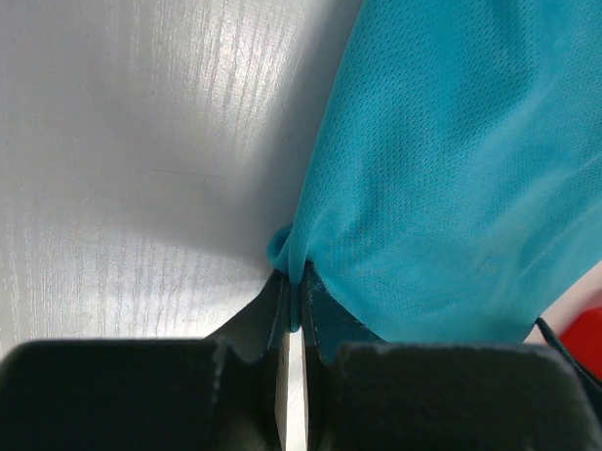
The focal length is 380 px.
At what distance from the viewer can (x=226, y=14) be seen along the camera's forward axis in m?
0.095

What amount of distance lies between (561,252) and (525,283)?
0.083 feet

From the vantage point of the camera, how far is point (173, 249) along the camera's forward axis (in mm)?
126

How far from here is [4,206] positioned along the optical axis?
0.097 metres

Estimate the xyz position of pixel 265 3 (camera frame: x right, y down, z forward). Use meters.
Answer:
(-0.009, -0.056, 0.097)

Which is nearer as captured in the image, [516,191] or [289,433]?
[516,191]

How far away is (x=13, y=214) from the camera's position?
0.325 ft

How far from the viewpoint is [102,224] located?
111 mm

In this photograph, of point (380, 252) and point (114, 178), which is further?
point (380, 252)

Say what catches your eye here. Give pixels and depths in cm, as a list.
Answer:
- teal cloth [454, 183]: 14.3 cm

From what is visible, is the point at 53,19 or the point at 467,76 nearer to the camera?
the point at 53,19

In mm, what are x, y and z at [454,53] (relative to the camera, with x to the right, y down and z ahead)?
(47, -53, 118)

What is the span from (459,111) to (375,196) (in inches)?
1.56

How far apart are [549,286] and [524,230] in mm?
65

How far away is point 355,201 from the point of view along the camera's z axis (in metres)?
0.134

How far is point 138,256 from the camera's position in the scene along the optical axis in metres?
0.122

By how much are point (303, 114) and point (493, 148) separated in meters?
0.076

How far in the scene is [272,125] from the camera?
0.117 m
